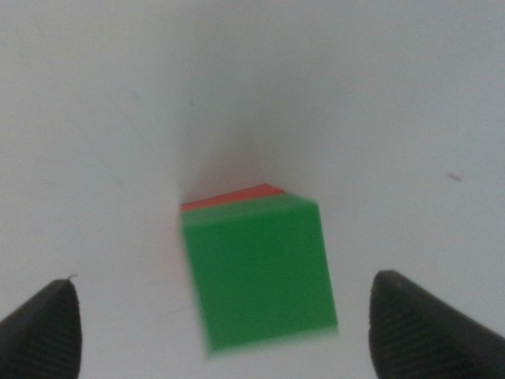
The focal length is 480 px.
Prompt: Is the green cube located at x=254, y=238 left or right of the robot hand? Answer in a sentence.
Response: Relative to the gripper, the green cube located at x=254, y=238 is on the right.

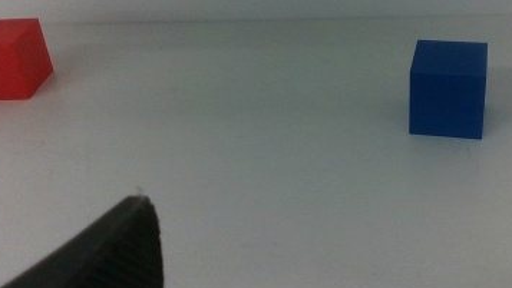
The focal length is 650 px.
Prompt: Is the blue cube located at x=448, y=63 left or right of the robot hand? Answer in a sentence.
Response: Relative to the gripper, the blue cube located at x=448, y=63 is on the right.

